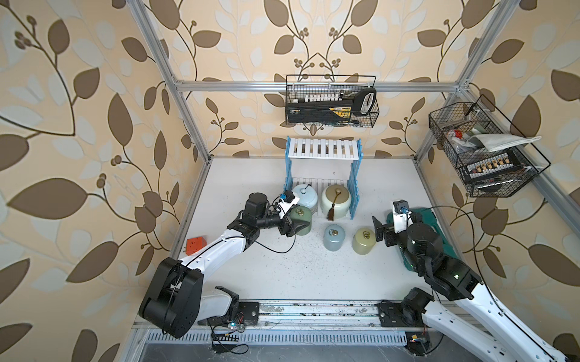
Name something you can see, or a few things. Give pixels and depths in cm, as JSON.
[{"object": "yellow-green tea canister", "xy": [364, 239], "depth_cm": 83.8}, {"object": "blue tea canister", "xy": [334, 235], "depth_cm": 84.5}, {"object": "black yellow tool box", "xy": [312, 111], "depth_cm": 84.3}, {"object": "cream jar with tassel", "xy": [336, 199], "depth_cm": 90.7}]
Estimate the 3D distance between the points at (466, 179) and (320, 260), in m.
0.582
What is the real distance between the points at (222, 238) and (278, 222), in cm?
20.1
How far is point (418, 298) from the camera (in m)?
0.661
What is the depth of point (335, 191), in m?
0.919
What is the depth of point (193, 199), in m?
1.122
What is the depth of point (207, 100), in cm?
100.5
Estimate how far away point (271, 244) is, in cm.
91.8
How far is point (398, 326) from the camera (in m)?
0.726
